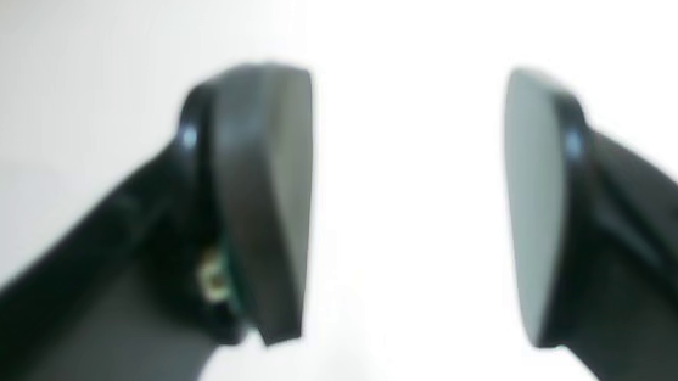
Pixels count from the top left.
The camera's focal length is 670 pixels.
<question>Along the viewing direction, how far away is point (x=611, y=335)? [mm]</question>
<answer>83mm</answer>
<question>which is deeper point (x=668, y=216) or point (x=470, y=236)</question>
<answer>point (x=470, y=236)</answer>
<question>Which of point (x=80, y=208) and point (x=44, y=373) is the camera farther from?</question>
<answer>point (x=80, y=208)</answer>
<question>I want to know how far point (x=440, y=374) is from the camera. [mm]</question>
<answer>236mm</answer>
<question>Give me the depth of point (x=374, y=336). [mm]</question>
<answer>230mm</answer>
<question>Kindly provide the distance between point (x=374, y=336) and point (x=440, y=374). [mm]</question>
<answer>29mm</answer>
